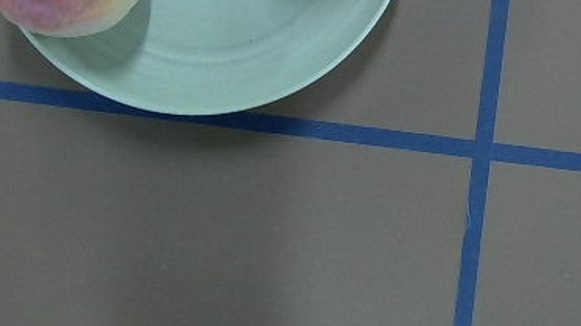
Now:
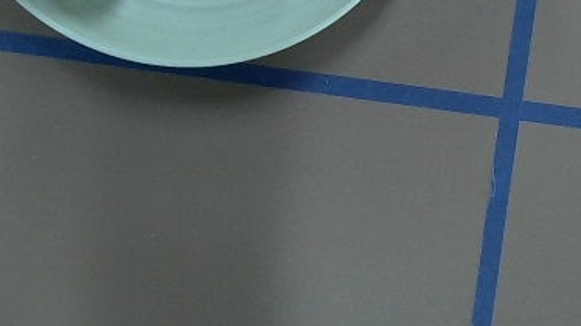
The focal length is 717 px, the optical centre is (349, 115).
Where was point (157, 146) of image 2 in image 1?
[168, 186]
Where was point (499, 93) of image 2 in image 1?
[472, 136]
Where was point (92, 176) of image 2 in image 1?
[109, 213]
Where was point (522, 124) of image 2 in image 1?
[493, 164]
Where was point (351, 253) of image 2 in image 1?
[342, 282]
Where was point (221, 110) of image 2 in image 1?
[225, 154]
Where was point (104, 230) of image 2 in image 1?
[120, 262]
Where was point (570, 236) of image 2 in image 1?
[539, 264]
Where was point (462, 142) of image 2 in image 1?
[439, 179]
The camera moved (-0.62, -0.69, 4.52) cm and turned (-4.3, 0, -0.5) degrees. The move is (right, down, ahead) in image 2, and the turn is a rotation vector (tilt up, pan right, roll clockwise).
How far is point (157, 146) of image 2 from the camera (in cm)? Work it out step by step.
Same point in image 1: (168, 186)
Lens distortion: small
With the camera's turn undone = (168, 186) rotated by (4.3, 0, 0.5) degrees = (168, 130)
Shift in y = 130 - 146 = -16 px
Pixels from centre = 130 - 115 = 15 px
Depth = (focal length * move down - pixels from centre * move ahead) / shift = (717 * (-0.69) - 15 * 4.52) / (-16) = (-494.73 - 67.8) / (-16) = -562.53 / (-16) = 35.2 cm
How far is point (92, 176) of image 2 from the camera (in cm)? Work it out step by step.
Same point in image 1: (109, 213)
Lens distortion: small
With the camera's turn undone = (109, 213) rotated by (4.3, 0, 0.5) degrees = (110, 157)
Shift in y = 157 - 176 = -19 px
Pixels from centre = 157 - 115 = 42 px
Depth = (focal length * move down - pixels from centre * move ahead) / shift = (717 * (-0.69) - 42 * 4.52) / (-19) = (-494.73 - 189.84) / (-19) = -684.57 / (-19) = 36.0 cm
